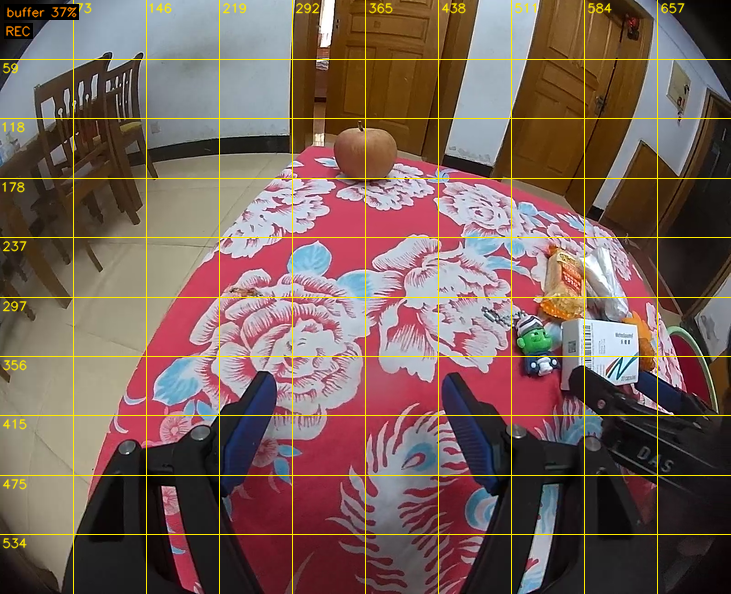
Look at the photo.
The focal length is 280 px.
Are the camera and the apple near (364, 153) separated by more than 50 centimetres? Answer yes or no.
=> no
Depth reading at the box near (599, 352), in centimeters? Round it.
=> 14 centimetres
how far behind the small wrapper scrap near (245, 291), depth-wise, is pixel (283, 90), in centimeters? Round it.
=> 109 centimetres
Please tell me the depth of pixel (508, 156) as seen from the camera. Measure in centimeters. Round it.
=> 149 centimetres
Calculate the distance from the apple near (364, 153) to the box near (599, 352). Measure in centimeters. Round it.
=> 28 centimetres
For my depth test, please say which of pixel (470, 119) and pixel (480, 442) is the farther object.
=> pixel (470, 119)
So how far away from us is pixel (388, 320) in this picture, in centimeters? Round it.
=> 18 centimetres
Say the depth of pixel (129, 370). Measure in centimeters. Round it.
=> 66 centimetres
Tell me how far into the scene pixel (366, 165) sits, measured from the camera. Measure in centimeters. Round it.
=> 27 centimetres
